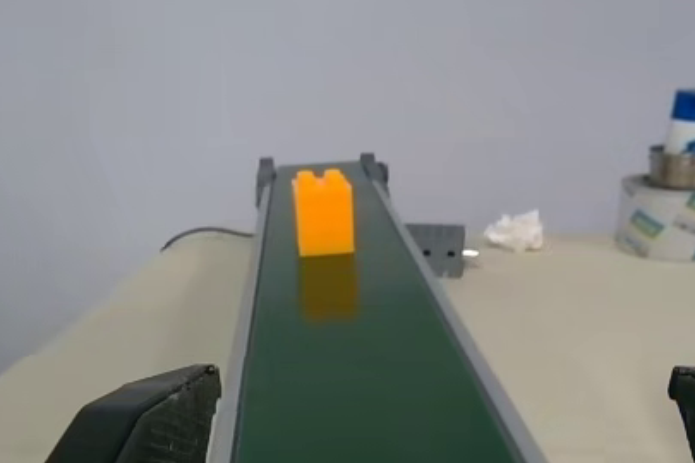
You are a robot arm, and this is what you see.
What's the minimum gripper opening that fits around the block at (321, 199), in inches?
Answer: 1.1 inches.
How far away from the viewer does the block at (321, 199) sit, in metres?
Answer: 0.333 metres.
